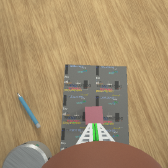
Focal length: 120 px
camera range to pixel (123, 90) ... 263 mm
the pen at (28, 111) observed depth ... 255 mm
the cube at (93, 115) observed depth ... 218 mm
